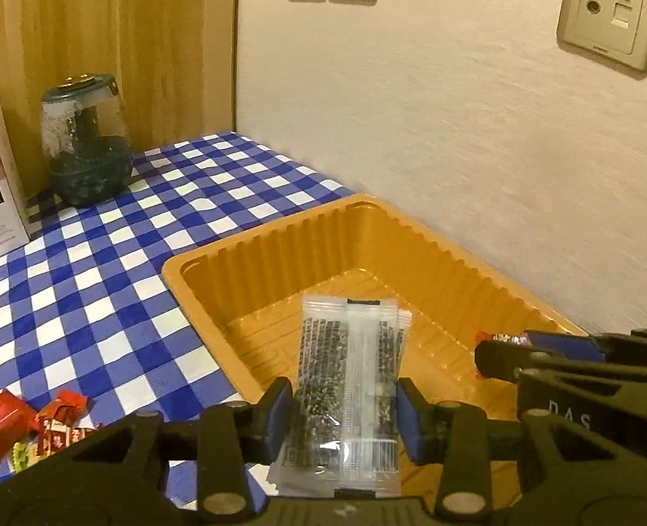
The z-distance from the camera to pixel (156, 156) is 61.1 cm.
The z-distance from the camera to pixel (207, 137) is 67.5 cm.
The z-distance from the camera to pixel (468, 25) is 32.9 cm.
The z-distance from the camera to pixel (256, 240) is 32.9 cm.
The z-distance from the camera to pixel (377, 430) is 13.3 cm.
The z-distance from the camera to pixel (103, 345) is 30.5 cm.
